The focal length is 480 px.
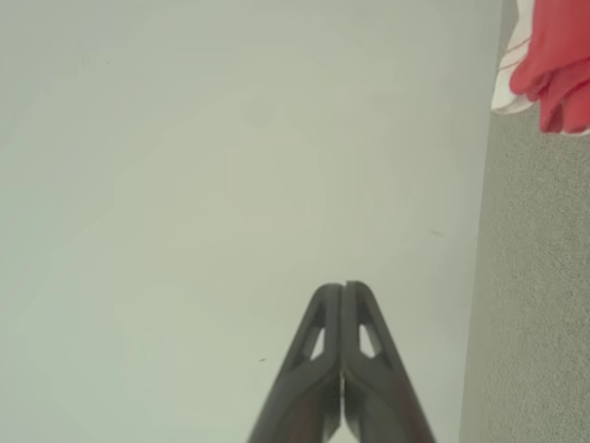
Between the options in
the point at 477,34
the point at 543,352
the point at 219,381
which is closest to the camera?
the point at 543,352

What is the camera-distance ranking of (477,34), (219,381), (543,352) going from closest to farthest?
(543,352) < (477,34) < (219,381)

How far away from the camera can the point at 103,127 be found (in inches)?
23.95

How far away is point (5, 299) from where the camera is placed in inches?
26.27

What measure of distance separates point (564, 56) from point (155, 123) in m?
0.53

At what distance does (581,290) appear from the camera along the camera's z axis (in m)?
0.24

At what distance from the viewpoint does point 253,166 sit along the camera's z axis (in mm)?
600

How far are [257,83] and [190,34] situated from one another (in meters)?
0.09

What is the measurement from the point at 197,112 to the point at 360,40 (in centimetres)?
20.1

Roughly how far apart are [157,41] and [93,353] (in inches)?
16.19

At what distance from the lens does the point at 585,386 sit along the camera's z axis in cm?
23.1

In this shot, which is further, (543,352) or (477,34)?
(477,34)

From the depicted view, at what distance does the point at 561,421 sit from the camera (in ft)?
0.84

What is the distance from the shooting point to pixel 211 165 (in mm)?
606

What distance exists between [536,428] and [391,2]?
44.8cm

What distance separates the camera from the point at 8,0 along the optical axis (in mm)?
583

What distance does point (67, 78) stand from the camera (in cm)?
59.9

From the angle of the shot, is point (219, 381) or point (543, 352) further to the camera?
point (219, 381)

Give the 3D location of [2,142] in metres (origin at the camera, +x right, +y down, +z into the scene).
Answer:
(-0.338, -0.089, 0.621)

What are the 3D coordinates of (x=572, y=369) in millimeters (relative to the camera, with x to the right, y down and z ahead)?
(158, 83, 247)

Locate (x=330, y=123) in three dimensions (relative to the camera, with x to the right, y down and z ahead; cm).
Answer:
(4.3, -11.3, 57.5)

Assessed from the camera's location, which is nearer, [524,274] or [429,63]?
[524,274]

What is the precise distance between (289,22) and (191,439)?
0.57 m
